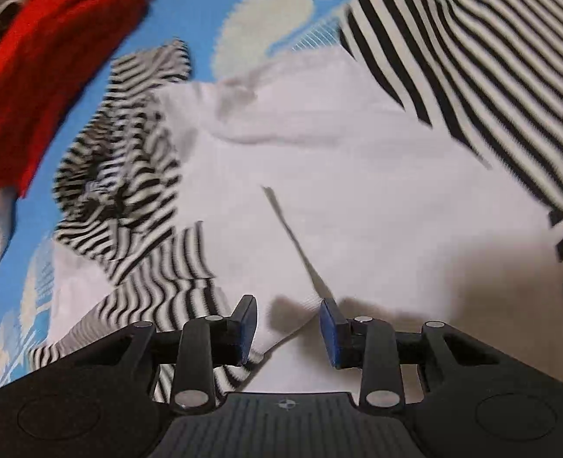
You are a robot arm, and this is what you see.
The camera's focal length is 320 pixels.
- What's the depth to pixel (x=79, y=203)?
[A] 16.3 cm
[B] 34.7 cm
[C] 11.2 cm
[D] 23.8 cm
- [B]
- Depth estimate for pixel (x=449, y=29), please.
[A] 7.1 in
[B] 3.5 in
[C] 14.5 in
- [A]
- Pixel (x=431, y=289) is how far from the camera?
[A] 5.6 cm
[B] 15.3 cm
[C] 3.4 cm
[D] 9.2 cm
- [B]
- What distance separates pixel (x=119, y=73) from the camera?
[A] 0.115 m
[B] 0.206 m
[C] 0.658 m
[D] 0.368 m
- [D]
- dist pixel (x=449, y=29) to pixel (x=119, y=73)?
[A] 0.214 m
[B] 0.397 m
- [B]
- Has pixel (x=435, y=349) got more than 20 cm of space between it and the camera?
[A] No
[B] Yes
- [A]
